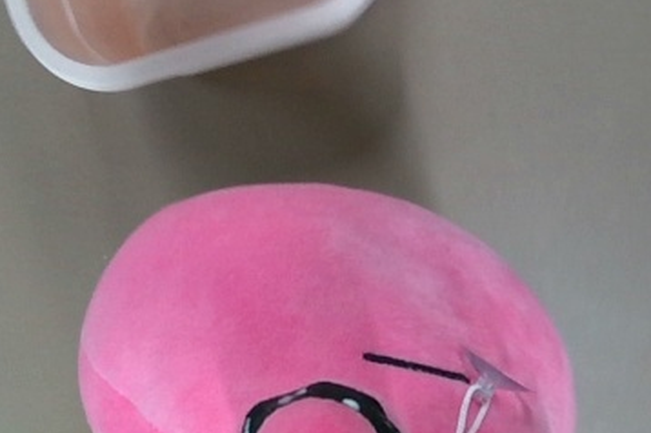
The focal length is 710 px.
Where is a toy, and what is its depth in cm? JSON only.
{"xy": [313, 350], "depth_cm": 20.5}
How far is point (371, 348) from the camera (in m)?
0.21
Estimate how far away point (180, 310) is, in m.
0.23
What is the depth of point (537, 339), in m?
0.23
